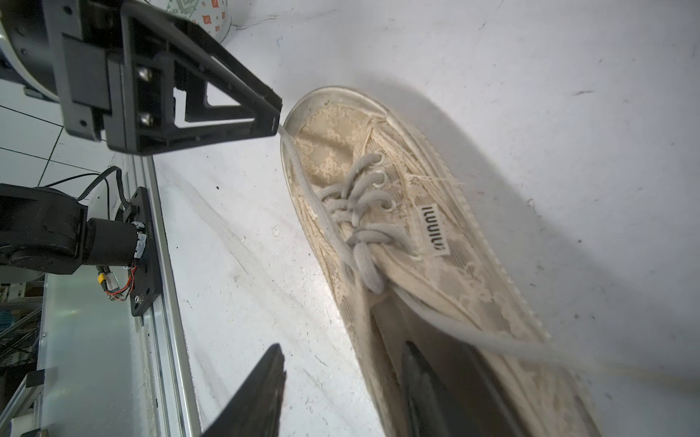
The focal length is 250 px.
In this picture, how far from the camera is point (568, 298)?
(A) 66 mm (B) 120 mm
B
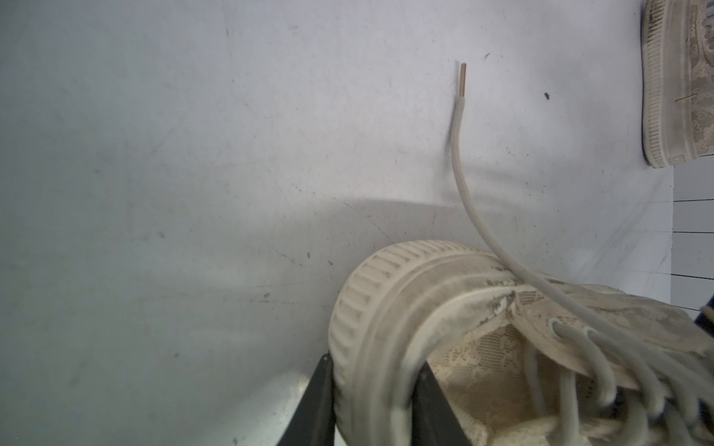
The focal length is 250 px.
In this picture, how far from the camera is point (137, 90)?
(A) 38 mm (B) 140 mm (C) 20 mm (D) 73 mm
D
